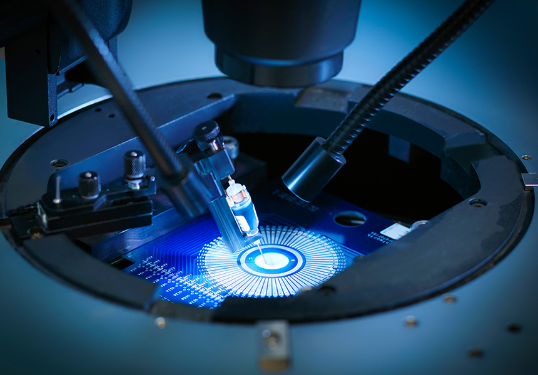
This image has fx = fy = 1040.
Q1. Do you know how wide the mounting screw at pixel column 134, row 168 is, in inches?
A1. 0.3 inches.

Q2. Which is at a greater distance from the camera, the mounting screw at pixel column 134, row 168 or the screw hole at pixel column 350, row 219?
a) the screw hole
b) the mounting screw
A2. a

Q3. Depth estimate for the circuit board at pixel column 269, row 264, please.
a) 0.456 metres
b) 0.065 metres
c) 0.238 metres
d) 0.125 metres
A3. a

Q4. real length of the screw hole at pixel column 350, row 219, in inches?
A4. 0.6 inches.

